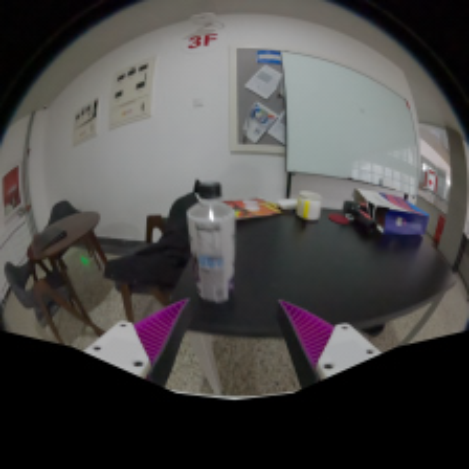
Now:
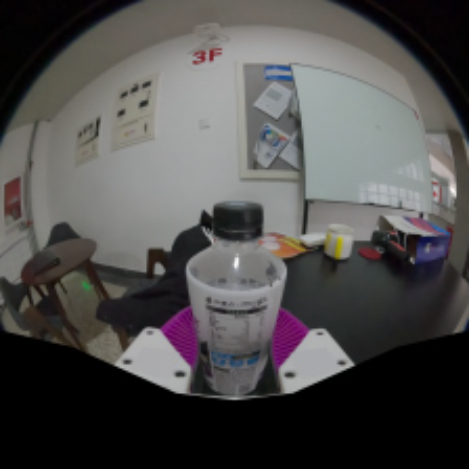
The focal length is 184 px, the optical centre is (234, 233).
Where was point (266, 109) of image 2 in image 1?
[257, 90]
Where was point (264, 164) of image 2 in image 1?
[253, 139]
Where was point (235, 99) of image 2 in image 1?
[228, 80]
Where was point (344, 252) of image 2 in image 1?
[311, 214]
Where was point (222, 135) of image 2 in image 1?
[215, 112]
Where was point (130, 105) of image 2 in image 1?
[128, 87]
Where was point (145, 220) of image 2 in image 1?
[142, 192]
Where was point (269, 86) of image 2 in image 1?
[260, 69]
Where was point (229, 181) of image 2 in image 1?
[220, 154]
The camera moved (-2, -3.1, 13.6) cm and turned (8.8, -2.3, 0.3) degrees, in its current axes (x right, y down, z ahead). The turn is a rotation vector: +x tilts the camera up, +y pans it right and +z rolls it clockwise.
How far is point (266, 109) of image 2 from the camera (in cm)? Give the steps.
In image 1: (257, 90)
Lens distortion: too large to triangulate
Estimated depth: about 109.7 cm
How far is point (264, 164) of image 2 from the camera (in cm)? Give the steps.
In image 1: (253, 139)
Lens distortion: too large to triangulate
Estimated depth: about 123.7 cm
